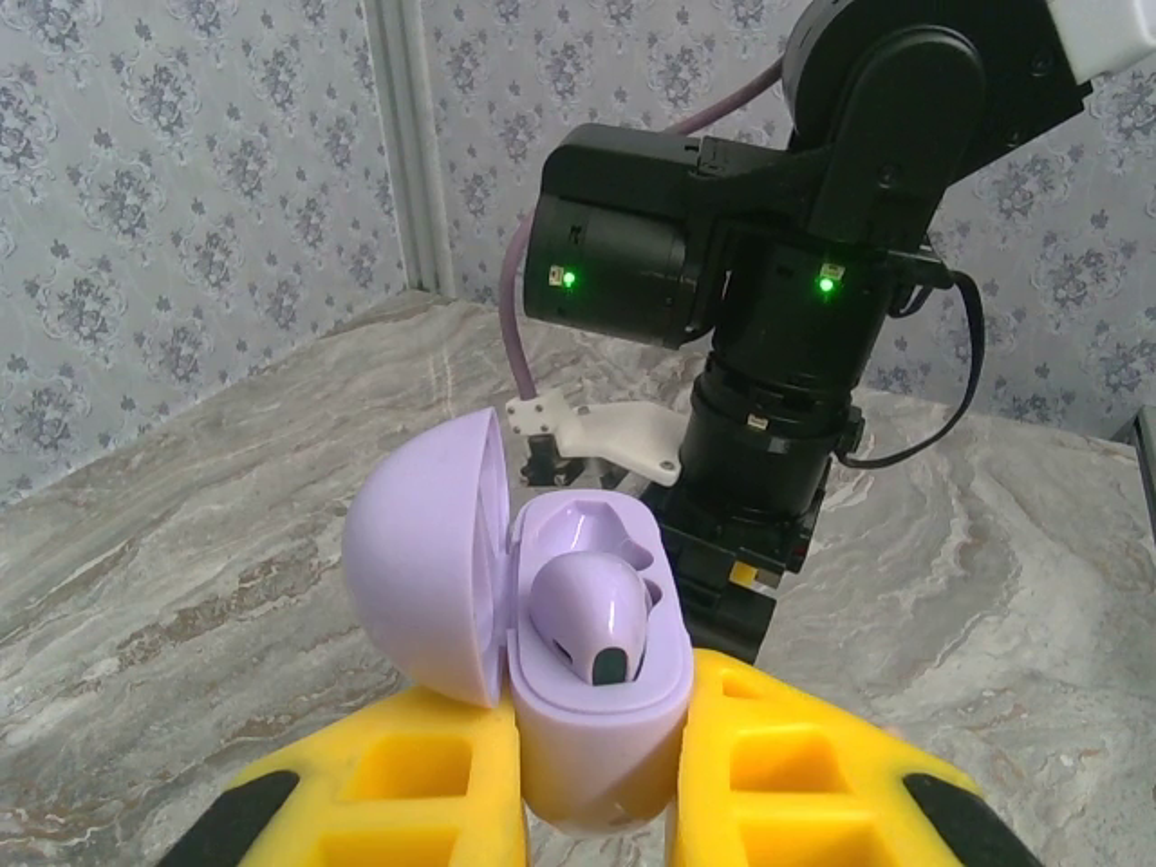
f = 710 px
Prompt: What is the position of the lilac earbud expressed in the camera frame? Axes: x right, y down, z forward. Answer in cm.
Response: (0.1, 1.7, 7.6)

